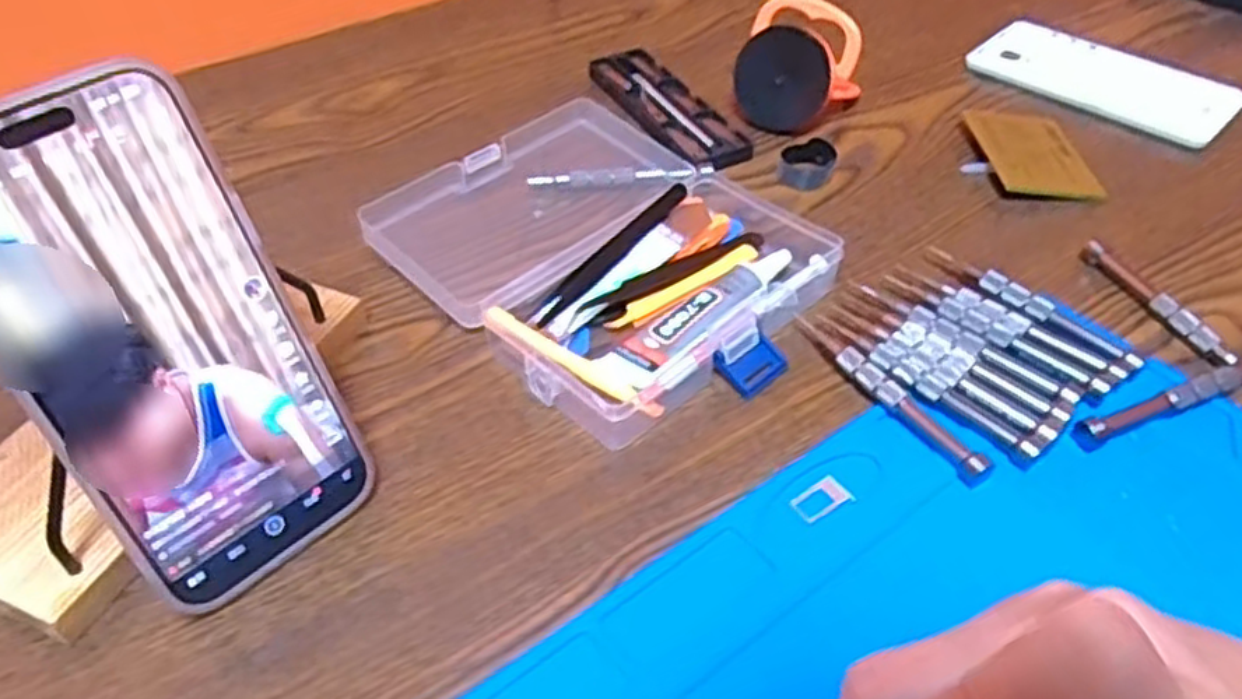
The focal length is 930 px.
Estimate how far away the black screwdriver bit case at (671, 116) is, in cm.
54.0
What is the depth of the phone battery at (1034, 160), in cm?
49.5
